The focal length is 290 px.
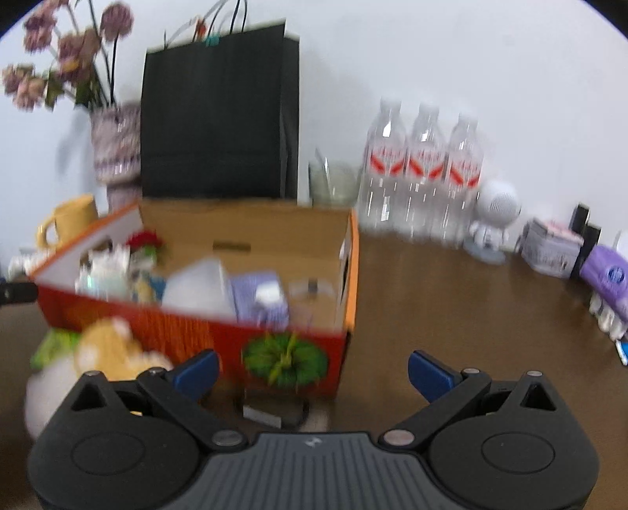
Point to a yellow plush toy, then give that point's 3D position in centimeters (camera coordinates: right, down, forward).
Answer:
(109,346), at (-13.7, 5.7, 15.3)

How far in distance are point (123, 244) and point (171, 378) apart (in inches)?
14.23

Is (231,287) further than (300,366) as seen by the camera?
Yes

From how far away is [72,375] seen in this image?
0.133 meters

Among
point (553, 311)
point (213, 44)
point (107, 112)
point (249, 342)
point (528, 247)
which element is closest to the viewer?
point (249, 342)

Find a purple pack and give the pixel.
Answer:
(604,275)

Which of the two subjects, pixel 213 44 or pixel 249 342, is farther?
pixel 213 44

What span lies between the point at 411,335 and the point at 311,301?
109mm

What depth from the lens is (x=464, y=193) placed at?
1.354 ft

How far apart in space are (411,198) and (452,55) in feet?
0.880

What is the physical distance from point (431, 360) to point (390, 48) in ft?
1.555

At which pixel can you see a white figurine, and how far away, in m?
(492,220), 0.411 m

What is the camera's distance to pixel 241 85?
34.4 cm

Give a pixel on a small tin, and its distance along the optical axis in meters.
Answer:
(549, 251), 0.391 meters

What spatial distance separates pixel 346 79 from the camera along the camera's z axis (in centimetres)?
41.7

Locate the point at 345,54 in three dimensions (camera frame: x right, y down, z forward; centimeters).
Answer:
(5.1, -33.2, 39.7)

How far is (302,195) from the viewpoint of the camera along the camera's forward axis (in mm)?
517

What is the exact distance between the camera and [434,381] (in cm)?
9.9

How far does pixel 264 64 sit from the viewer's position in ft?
1.062

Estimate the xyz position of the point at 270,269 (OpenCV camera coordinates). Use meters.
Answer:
(-0.055, 0.017, 0.362)

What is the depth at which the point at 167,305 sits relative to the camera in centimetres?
22.3

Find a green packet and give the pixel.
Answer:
(54, 342)
